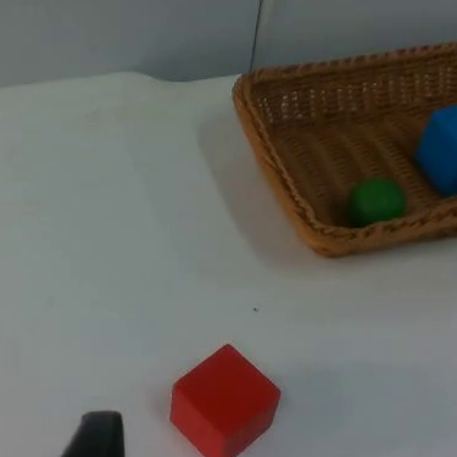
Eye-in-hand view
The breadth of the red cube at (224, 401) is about 62 mm.
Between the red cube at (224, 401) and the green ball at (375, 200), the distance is 210 mm.
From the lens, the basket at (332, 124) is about 669 mm away.
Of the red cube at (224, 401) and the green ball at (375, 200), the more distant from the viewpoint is the green ball.
